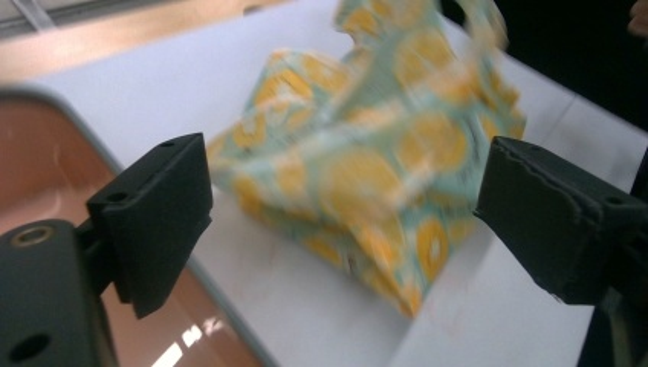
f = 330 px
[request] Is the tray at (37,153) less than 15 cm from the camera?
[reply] No.
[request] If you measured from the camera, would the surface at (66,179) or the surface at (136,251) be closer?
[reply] The surface at (136,251).
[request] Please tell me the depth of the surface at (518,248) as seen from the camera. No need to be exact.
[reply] 8 cm.
